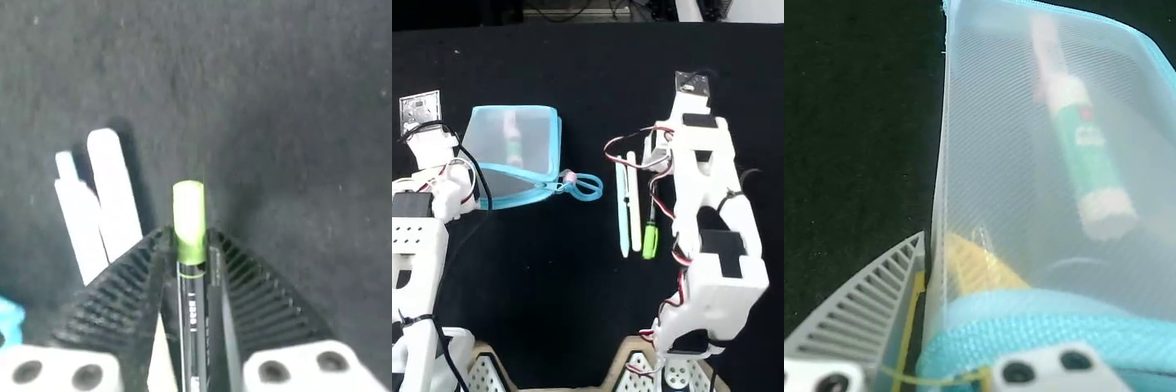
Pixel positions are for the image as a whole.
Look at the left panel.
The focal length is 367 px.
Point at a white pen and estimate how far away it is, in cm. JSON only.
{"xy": [114, 204], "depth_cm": 14.0}
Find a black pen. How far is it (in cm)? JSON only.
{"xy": [189, 216], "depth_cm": 11.9}
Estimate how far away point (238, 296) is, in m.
0.096
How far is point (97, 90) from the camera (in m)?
0.139
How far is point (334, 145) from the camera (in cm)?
14.1
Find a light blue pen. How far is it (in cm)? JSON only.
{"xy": [77, 225], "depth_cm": 14.5}
